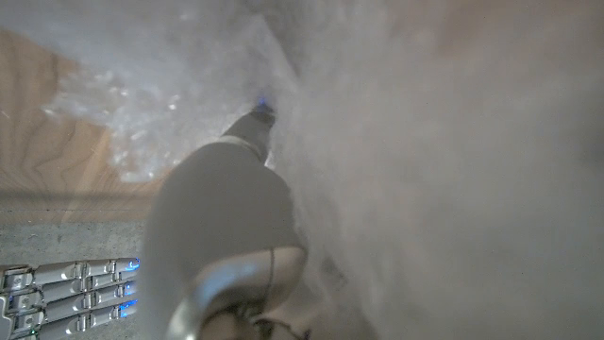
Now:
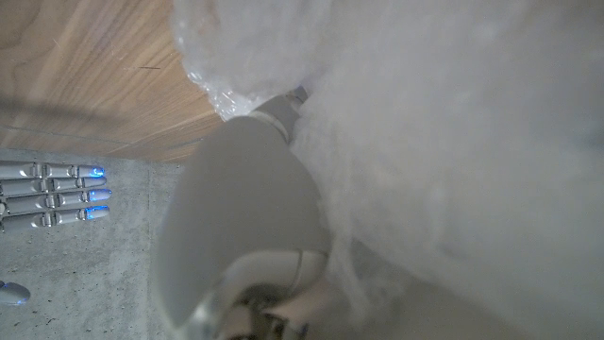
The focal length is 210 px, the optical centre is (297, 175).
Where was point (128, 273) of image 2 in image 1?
out of view
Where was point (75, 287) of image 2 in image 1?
out of view
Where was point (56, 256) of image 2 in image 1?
out of view
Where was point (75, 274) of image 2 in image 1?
out of view
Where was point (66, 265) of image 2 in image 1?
out of view
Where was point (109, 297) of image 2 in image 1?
out of view
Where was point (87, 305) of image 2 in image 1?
out of view
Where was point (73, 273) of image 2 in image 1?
out of view
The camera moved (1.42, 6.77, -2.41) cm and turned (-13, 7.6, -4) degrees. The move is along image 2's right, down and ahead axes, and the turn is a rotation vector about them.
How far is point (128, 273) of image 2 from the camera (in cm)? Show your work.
In image 1: out of view, so can't triangulate
Depth ≈ 67.6 cm
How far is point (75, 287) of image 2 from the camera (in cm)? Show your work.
In image 1: out of view, so can't triangulate
Depth ≈ 57.5 cm
